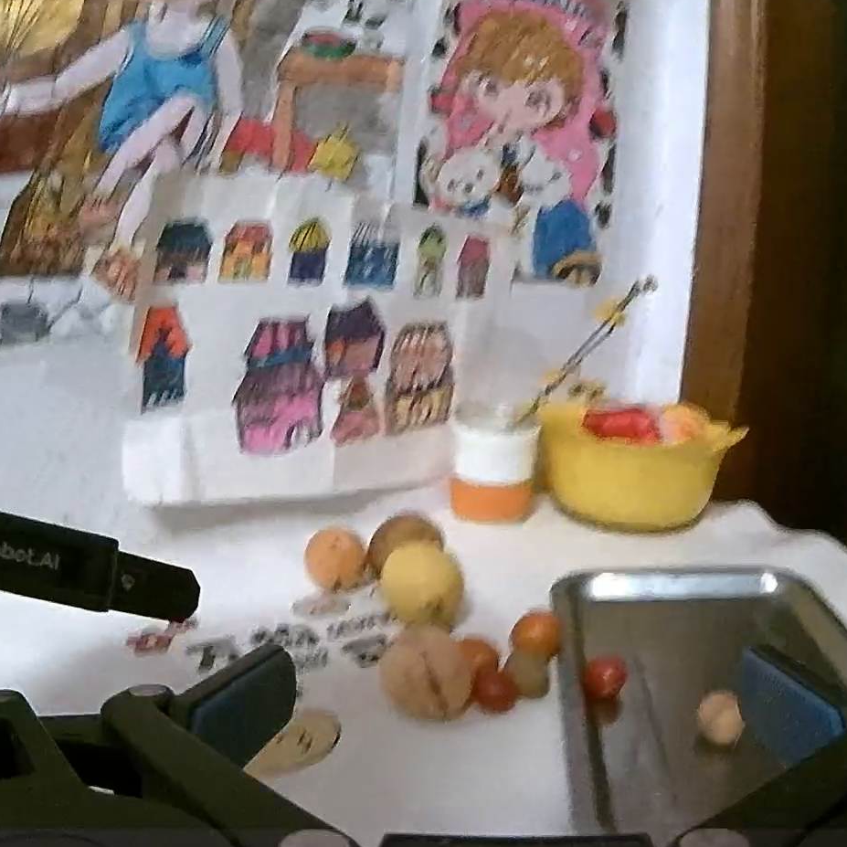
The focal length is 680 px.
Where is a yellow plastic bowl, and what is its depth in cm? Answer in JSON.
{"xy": [632, 483], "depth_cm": 62.3}
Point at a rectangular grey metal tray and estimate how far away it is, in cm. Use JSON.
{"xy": [600, 771], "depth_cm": 31.9}
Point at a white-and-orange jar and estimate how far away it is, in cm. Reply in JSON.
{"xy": [495, 474], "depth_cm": 63.1}
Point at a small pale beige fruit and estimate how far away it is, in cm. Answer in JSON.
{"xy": [719, 716], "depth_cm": 33.7}
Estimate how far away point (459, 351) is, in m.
0.648
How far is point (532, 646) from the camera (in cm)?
40.6
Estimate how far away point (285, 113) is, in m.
0.469
